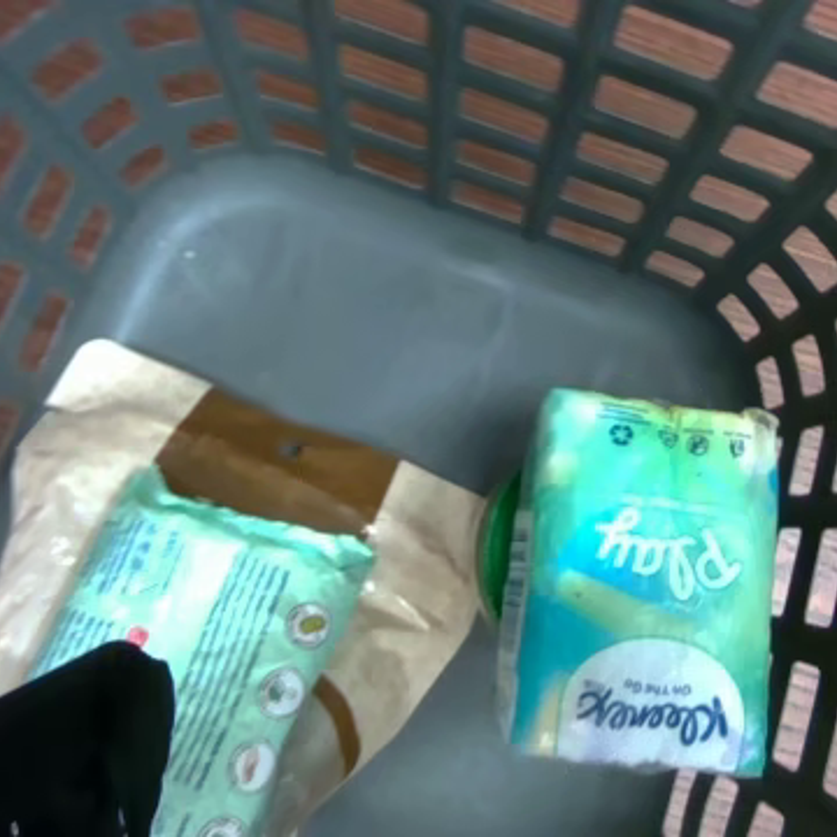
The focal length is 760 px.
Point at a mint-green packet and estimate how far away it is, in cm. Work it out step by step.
Position in the image: (224, 589)
Opposite edges: (67, 607), (301, 705)
Apparent span = √((301 − 67)² + (705 − 607)²) = 254 px
Physical span ≈ 6.9 cm
Distance = focal length × physical span ÷ apparent span = 760 × 6.9 ÷ 254 = 20.6 cm
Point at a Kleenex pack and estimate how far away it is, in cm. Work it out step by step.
Position in the image: (647, 519)
Opposite edges: (627, 763), (657, 406)
Apparent span = √((657 − 627)² + (763 − 406)²) = 358 px
Physical span ≈ 7.1 cm
Distance = focal length × physical span ÷ apparent span = 760 × 7.1 ÷ 358 = 15.1 cm
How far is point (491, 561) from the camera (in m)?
0.181
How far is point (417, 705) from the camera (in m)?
0.244
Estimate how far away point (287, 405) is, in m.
0.259
